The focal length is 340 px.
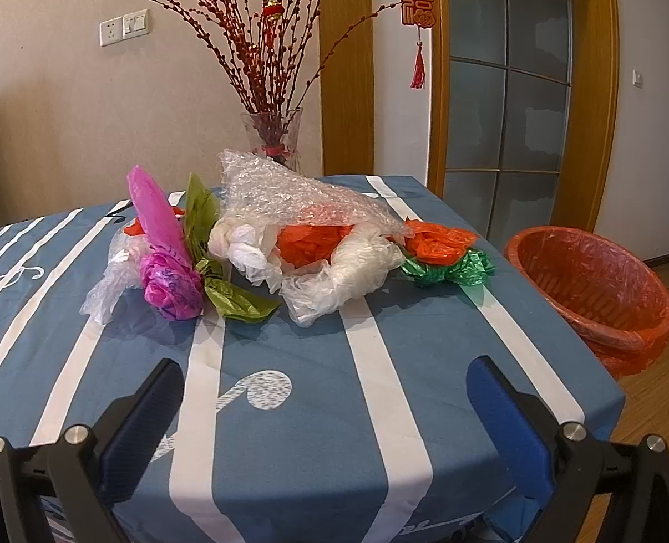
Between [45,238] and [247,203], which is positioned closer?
[247,203]

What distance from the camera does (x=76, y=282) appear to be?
0.353 metres

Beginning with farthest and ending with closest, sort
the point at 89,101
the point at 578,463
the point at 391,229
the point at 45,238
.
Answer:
the point at 89,101, the point at 45,238, the point at 391,229, the point at 578,463

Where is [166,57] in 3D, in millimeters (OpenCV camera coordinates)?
(-497, -638, 777)

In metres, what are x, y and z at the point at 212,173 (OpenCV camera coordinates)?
(-0.383, -0.309, 0.998)

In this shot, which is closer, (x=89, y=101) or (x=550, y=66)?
(x=89, y=101)

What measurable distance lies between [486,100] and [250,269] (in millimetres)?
1490

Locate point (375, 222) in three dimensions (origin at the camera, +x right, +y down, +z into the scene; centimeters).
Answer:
(4.0, -4.8, 32.9)

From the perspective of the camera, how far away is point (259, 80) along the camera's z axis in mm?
590

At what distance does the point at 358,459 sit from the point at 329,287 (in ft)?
0.471

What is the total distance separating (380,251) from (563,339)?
19.8cm

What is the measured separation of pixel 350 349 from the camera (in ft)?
0.891

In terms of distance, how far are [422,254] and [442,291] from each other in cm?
4.5

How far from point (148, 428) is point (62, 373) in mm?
247

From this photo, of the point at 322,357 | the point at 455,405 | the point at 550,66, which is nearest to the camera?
the point at 455,405

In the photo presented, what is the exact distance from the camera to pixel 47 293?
33.0cm

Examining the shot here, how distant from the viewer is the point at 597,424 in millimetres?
200

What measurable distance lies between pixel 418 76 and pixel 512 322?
44.6 cm

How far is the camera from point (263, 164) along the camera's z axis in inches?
12.60

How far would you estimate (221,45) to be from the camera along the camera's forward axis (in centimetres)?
79.1

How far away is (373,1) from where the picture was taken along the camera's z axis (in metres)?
0.791

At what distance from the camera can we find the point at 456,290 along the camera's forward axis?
13.38 inches

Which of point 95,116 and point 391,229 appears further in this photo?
point 95,116
